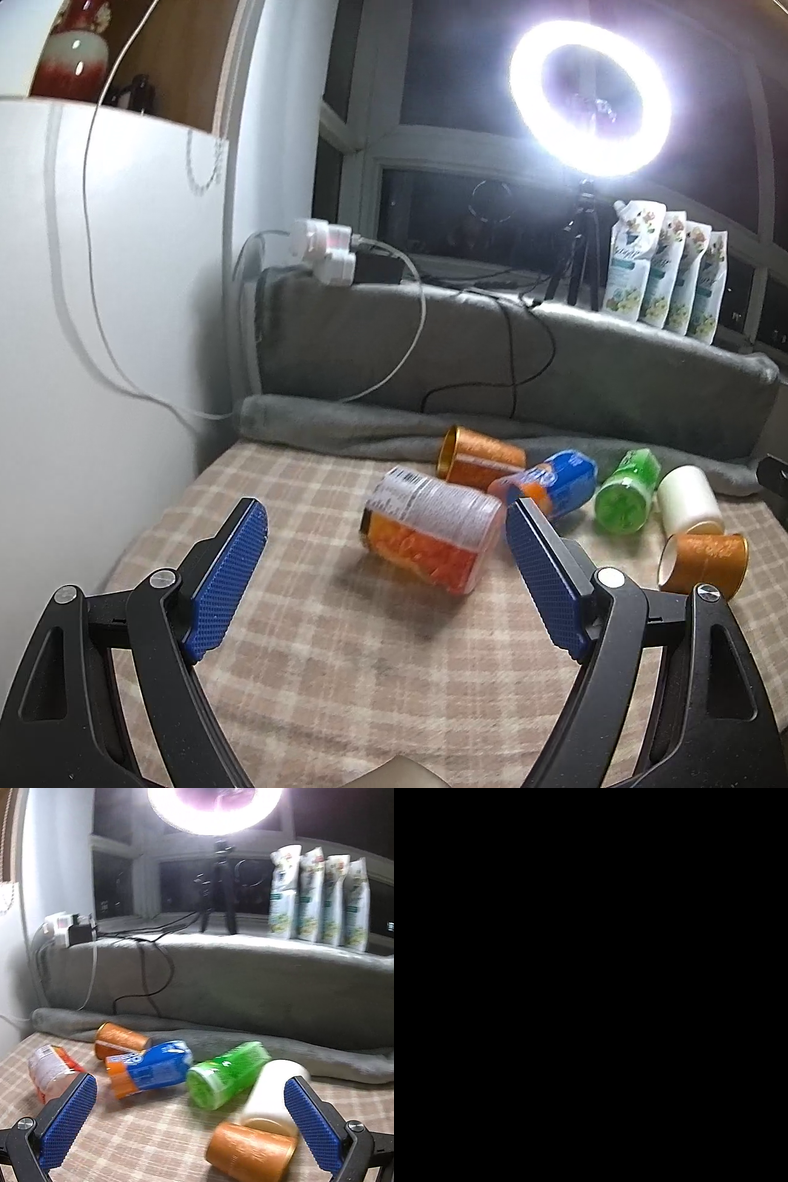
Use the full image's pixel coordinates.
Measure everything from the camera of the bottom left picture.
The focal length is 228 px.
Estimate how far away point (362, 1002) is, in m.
0.301
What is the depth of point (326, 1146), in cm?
6.3
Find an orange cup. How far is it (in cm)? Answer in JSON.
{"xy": [250, 1150], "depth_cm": 17.9}
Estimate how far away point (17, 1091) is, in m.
0.302
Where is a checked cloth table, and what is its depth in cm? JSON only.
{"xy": [150, 1165], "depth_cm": 22.0}
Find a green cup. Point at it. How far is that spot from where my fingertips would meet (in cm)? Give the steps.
Where the fingertips would meet: pixel (190, 1074), depth ≈ 12.9 cm
Green cup: pixel (225, 1073), depth ≈ 28.1 cm
Forward = object depth - fingertip depth = 28.1 - 12.9 = 15.2 cm
Right of the fingertips ≈ 4.6 cm
Down from the fingertips ≈ 4.3 cm
Distance = sqrt(forward^2 + right^2 + down^2) = sqrt(15.2^2 + 4.6^2 + 4.3^2) = 16.5 cm
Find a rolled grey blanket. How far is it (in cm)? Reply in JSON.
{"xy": [224, 1037], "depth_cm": 36.9}
